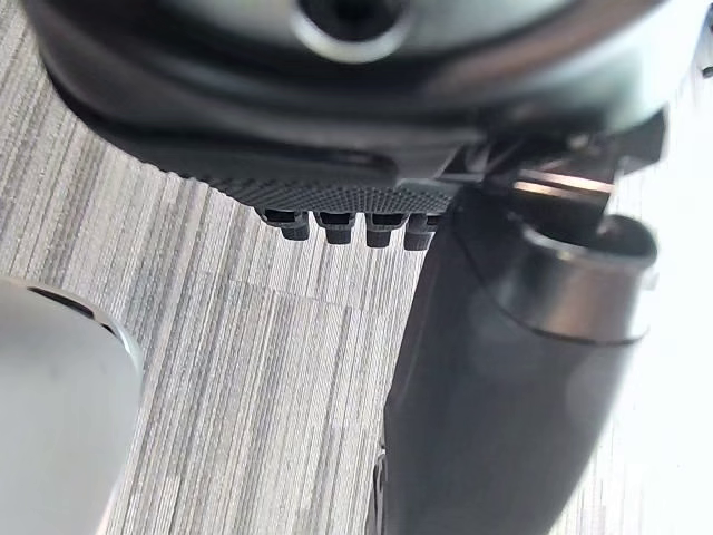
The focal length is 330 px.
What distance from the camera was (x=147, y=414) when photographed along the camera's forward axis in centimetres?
51.2

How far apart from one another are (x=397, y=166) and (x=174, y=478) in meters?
0.66

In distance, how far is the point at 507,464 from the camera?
5.4cm

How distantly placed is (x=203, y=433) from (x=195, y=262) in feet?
0.93

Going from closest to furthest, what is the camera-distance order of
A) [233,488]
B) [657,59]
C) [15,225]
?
[657,59] → [15,225] → [233,488]

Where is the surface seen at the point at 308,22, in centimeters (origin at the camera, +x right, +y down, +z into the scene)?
(-0.8, -3.3, 4.2)

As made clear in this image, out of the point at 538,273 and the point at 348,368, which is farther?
the point at 348,368

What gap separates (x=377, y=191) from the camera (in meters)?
0.07

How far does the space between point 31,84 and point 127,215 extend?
216mm

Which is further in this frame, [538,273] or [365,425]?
[365,425]

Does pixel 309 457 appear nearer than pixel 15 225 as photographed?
No

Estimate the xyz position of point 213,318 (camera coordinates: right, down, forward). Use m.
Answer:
(-0.266, 0.056, 0.559)

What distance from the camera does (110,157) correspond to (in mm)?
496

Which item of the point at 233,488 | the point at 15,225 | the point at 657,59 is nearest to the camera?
the point at 657,59

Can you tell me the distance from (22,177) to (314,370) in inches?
20.69

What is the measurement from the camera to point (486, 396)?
2.08 inches

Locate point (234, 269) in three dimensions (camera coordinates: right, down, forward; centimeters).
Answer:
(-23.7, -2.7, 57.5)

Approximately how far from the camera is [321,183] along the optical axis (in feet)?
0.22

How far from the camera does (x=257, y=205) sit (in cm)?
8.7

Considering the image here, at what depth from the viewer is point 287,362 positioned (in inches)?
24.35

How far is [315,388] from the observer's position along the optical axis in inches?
25.37

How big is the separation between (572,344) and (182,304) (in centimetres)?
59.4

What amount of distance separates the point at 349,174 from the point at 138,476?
25.48 inches
